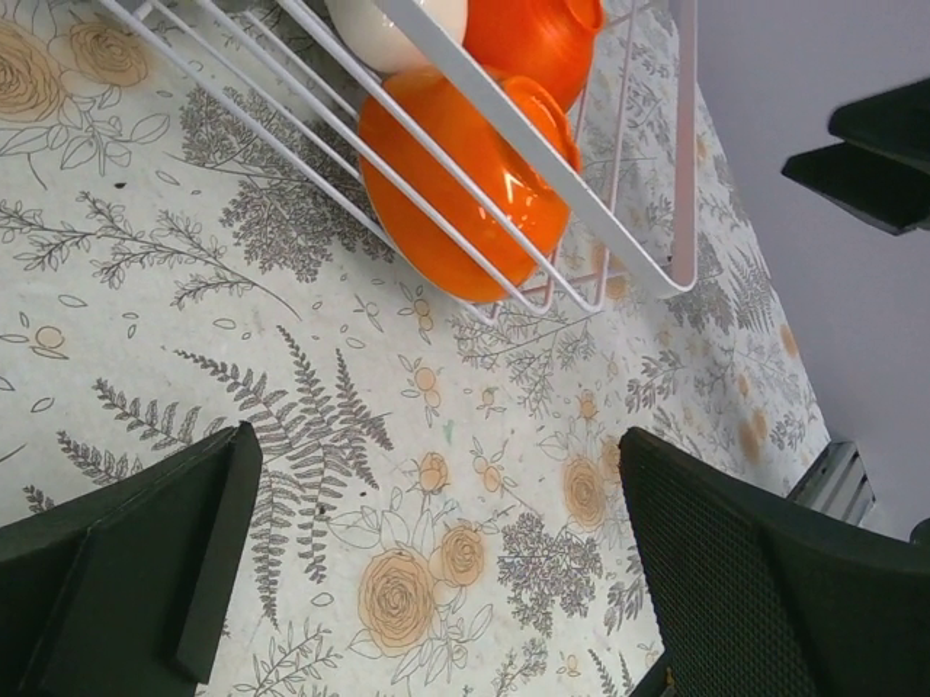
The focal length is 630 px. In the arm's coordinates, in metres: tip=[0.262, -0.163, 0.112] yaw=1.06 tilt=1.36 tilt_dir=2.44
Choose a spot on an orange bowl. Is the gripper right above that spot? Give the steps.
Orange bowl: at (425, 93)
Going straight down, the gripper lands at: (238, 495)
Offset right in the image ≈ 0.030 m
Offset up in the image ≈ 0.163 m
Image right, in the arm's axes = (cos(yaw), sin(yaw)) = (cos(1.06), sin(1.06)) = (0.489, 0.872)
Image up, in the arm's axes = (-sin(yaw), cos(yaw)) = (-0.872, 0.489)
Move = offset right × image right + offset up × image up = 0.030 × (0.489, 0.872) + 0.163 × (-0.872, 0.489) = (-0.127, 0.106) m
Target = tip + move = (0.262, -0.163) + (-0.127, 0.106) = (0.135, -0.057) m
Distance to move = √((-0.127)² + 0.106²) = 0.165 m
Lined up (within 0.02 m)? 0.165 ≥ 0.02, so no
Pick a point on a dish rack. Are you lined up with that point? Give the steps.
Dish rack: at (664, 279)
Going straight down, the gripper lands at: (238, 495)
Offset right in the image ≈ 0.103 m
Offset up in the image ≈ 0.078 m
Image right, in the arm's axes = (cos(yaw), sin(yaw)) = (cos(1.06), sin(1.06)) = (0.489, 0.872)
Image up, in the arm's axes = (-sin(yaw), cos(yaw)) = (-0.872, 0.489)
Move = offset right × image right + offset up × image up = 0.103 × (0.489, 0.872) + 0.078 × (-0.872, 0.489) = (-0.018, 0.128) m
Target = tip + move = (0.262, -0.163) + (-0.018, 0.128) = (0.244, -0.035) m
Distance to move = √((-0.018)² + 0.128²) = 0.129 m
Lined up (within 0.02 m)? 0.129 ≥ 0.02, so no
